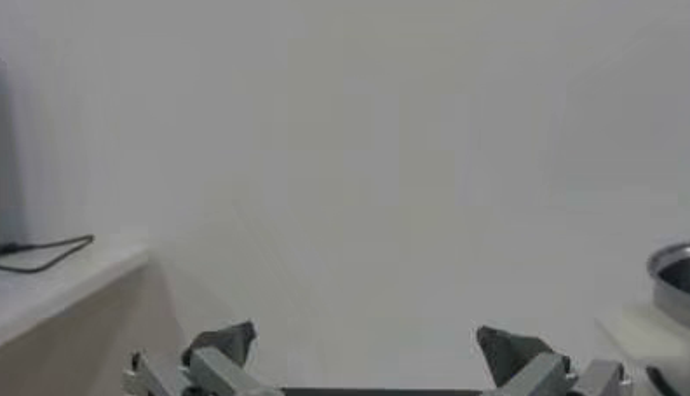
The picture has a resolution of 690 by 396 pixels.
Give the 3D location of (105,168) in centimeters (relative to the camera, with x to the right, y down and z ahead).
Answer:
(-29.1, -3.6, 69.6)

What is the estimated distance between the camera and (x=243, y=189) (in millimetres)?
681

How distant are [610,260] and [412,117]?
277 mm

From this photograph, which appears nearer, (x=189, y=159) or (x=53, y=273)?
(x=53, y=273)

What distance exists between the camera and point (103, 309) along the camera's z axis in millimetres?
711

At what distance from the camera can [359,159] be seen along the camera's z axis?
664mm

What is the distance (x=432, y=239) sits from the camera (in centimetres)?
66.5

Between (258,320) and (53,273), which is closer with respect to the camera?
(53,273)

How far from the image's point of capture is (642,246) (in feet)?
2.108

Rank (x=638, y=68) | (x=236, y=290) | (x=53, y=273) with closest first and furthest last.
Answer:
(x=53, y=273)
(x=638, y=68)
(x=236, y=290)

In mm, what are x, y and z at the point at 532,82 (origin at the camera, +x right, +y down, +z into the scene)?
(209, -128, 636)

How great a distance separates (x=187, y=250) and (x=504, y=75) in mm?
423

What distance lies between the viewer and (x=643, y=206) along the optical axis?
0.637 metres

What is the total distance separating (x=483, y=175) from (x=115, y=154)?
43.8 centimetres

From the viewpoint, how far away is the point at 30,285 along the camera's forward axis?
532 millimetres

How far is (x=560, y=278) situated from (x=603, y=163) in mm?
138

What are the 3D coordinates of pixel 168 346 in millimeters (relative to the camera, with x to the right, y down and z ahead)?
(-219, 183, 709)

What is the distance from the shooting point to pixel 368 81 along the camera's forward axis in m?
0.654

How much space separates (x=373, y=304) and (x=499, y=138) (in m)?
0.240

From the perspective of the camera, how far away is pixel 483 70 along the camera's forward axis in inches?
25.19

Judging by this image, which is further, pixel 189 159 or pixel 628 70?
pixel 189 159

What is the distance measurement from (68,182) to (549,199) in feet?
1.883

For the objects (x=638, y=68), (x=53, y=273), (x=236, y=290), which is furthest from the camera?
(x=236, y=290)
